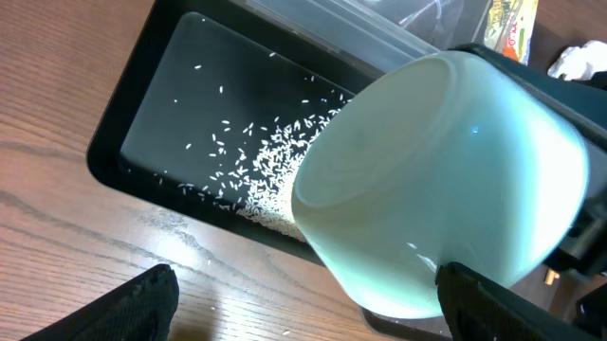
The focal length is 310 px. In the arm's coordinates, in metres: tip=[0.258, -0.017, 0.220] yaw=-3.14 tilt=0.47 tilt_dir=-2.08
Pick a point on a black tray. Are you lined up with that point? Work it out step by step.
Black tray: pixel (137, 150)
Going straight down, the gripper lands at: (250, 192)
Error right in the image ≈ -0.107 m
Error up in the image ≈ 0.041 m
Image right, in the arm's axes = (cos(yaw), sin(yaw)) = (cos(-3.14), sin(-3.14)) = (-1.000, -0.002)
Image up, in the arm's axes = (-sin(yaw), cos(yaw)) = (0.002, -1.000)
Move = error right × image right + error up × image up = -0.107 × (-1.000, -0.002) + 0.041 × (0.002, -1.000) = (0.107, -0.041) m
New position = tip + move = (0.258, -0.017) + (0.107, -0.041) = (0.365, -0.058) m
Distance to move = √(0.107² + (-0.041)²) = 0.115 m
Lined up (within 0.02 m)? 0.115 ≥ 0.02, so no
